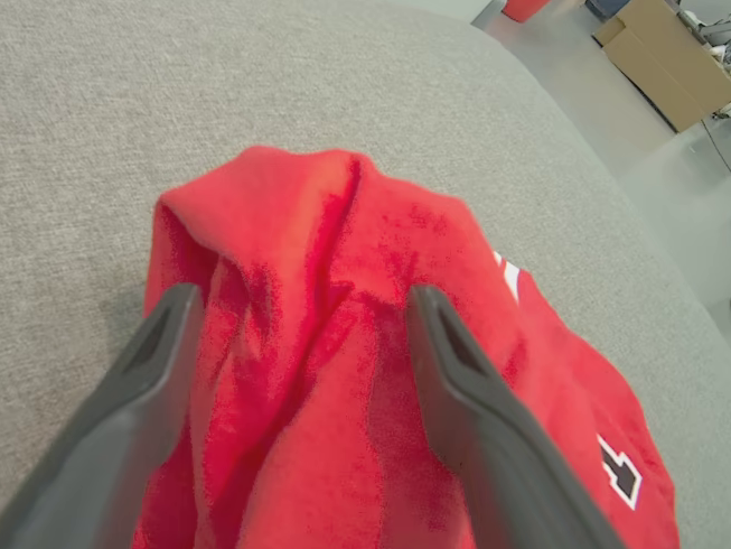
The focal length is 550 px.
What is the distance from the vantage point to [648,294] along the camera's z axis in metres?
0.434

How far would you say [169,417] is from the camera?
3.19 inches

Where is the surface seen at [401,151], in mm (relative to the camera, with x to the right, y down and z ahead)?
(19, -67, 303)

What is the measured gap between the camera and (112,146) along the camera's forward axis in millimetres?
183

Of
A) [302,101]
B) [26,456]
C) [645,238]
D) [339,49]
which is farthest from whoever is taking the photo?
[645,238]

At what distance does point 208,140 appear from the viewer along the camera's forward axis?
0.215 metres

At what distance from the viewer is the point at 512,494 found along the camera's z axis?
7.0 centimetres

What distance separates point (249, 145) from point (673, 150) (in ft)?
8.620

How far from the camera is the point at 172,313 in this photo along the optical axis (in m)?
0.091

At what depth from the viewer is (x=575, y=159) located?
1.617ft

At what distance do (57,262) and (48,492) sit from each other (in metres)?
0.107

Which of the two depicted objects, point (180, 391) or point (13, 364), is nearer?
point (180, 391)

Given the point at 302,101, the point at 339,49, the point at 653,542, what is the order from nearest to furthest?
the point at 653,542
the point at 302,101
the point at 339,49

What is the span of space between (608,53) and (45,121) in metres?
2.858

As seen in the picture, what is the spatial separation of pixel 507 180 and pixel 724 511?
24.5 centimetres

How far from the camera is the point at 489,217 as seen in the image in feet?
1.070

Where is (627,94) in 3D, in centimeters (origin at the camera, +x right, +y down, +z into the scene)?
(109.3, -76.0, 245.6)

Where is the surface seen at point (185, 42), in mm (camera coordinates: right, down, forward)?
(-83, -108, 244)

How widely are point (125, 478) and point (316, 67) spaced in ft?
0.892

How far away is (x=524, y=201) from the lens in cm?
37.1

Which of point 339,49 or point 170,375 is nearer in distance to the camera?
point 170,375

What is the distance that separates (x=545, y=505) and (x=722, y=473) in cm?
39.5

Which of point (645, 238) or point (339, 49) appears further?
point (645, 238)
